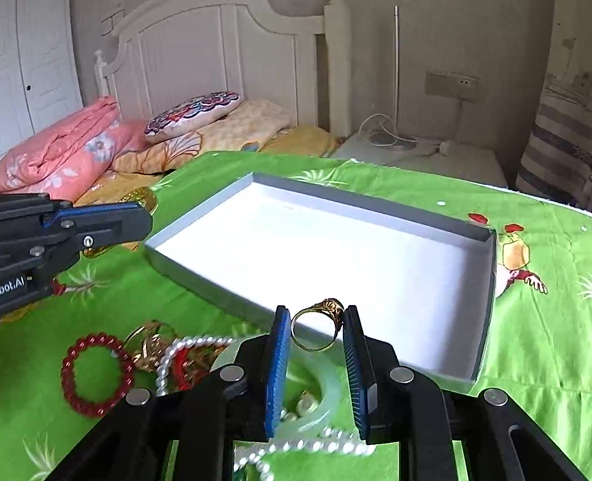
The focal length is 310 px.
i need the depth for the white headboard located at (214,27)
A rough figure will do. Depth: 101 cm.
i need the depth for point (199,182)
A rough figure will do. Depth: 44 cm.
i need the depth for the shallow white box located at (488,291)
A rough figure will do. Depth: 20 cm.
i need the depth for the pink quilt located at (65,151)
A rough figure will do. Depth: 82 cm.
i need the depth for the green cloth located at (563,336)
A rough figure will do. Depth: 17 cm.
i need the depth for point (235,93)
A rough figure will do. Depth: 105 cm.
